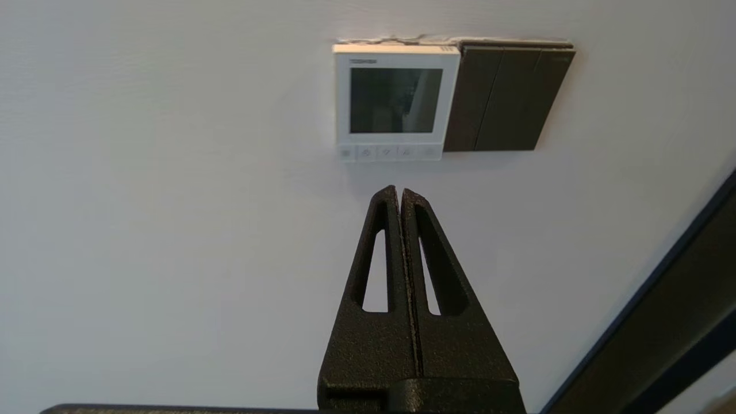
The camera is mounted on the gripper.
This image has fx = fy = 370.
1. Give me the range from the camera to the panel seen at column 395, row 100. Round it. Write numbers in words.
twenty-five centimetres
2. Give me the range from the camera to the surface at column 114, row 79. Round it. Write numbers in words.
twenty-four centimetres
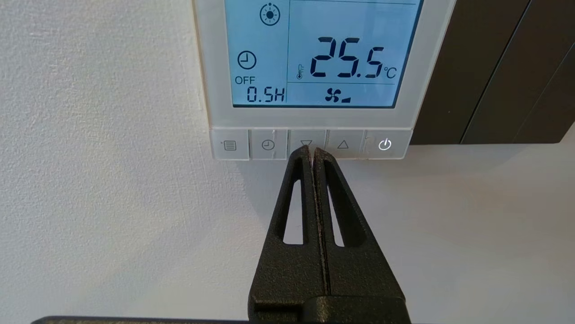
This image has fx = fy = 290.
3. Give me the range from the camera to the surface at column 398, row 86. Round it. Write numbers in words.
eleven centimetres
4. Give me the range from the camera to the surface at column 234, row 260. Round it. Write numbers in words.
nineteen centimetres
